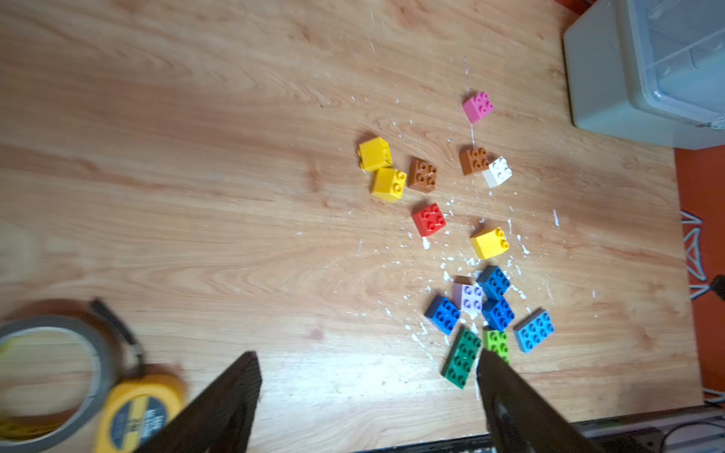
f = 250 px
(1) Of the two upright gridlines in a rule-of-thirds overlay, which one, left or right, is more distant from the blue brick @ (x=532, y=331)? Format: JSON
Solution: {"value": "left"}
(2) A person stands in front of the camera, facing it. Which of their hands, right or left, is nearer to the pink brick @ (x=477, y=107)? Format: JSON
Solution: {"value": "left"}
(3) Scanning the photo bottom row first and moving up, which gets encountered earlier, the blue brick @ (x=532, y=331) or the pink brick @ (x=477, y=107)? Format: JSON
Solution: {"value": "the blue brick"}
